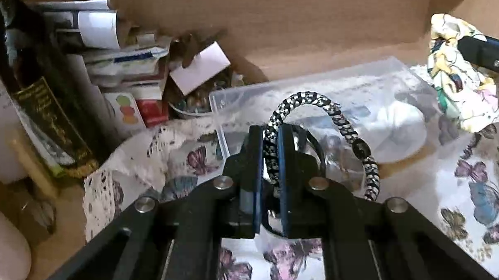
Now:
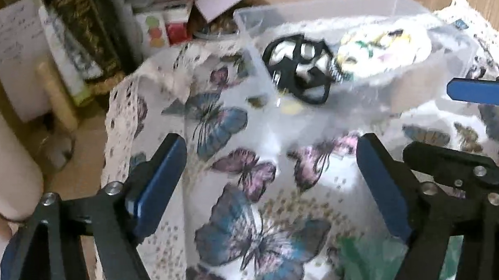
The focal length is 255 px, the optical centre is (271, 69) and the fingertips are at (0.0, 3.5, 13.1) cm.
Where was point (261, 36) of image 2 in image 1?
[242, 110]
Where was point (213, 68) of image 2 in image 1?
[189, 150]
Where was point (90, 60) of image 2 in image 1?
[60, 151]
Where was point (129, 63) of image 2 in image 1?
[101, 146]
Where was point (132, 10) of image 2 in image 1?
[100, 90]
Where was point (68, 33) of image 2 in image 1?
[33, 125]
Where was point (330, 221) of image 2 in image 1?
out of view
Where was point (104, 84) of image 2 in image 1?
[77, 171]
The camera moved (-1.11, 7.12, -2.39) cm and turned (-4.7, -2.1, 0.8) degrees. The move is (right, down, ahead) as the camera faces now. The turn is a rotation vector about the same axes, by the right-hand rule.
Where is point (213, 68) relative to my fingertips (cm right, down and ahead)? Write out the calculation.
Match in image 1: (189, 150)
Lens distortion: too large to triangulate
Depth: about 30.5 cm
Right of the camera: about -7.1 cm
Down from the camera: about -0.1 cm
Offset = (right, down, depth) - fingertips = (-7.1, -0.1, 30.5) - (0.0, 3.5, 13.1) = (-7.1, -3.6, 17.4) cm
Between the fingers? no
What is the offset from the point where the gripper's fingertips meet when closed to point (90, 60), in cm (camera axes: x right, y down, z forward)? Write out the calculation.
Match in image 1: (60, 151)
Lens distortion: too large to triangulate
Depth: about 20.0 cm
Right of the camera: about -17.4 cm
Down from the camera: about -0.8 cm
Offset = (right, down, depth) - fingertips = (-17.4, -0.8, 20.0) - (0.0, 3.5, 13.1) = (-17.4, -4.3, 6.9) cm
Between the fingers? no
